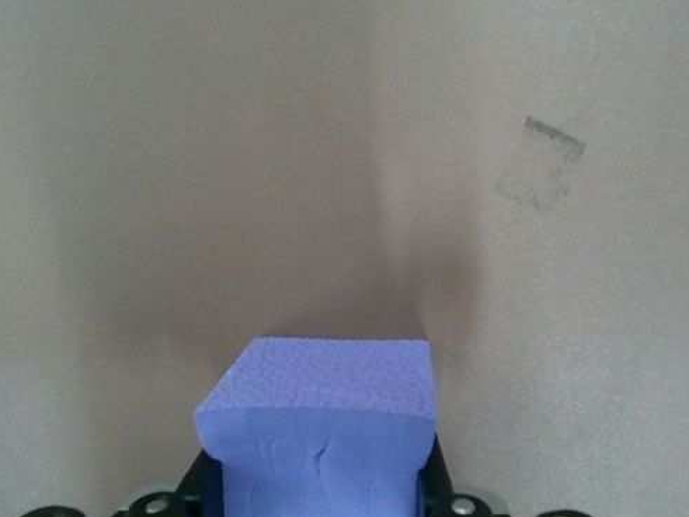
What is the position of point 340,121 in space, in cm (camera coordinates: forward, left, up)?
(17.7, 0.1, 4.4)

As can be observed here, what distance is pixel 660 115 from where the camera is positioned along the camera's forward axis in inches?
6.33

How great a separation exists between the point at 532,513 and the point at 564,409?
0.040 m

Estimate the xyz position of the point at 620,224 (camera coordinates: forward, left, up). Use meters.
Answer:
(0.167, -0.086, 0.011)

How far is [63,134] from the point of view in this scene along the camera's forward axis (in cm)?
19.4

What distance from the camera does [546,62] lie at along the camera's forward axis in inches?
6.46

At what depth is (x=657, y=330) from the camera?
6.66 inches

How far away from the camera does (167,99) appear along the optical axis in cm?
18.6

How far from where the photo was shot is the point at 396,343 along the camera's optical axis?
7.08 inches

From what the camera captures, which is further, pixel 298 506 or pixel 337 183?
pixel 337 183

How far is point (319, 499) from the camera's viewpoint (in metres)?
0.137

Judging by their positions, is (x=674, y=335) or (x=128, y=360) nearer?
(x=674, y=335)

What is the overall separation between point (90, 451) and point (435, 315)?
143 millimetres

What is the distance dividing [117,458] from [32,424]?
37 millimetres

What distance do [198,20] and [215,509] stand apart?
0.489ft

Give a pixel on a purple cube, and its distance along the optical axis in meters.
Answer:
(327, 464), 0.135 meters

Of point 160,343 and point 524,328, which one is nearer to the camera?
point 524,328

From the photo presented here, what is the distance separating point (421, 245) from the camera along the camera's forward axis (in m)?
0.178
